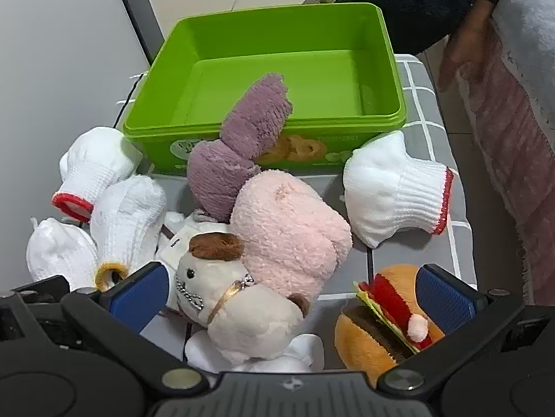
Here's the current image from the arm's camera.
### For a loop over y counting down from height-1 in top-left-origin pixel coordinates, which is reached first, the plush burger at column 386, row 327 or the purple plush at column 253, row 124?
The plush burger.

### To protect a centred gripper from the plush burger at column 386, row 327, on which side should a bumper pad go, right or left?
Right.

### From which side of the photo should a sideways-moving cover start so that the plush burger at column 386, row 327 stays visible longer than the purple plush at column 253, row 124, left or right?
Left.

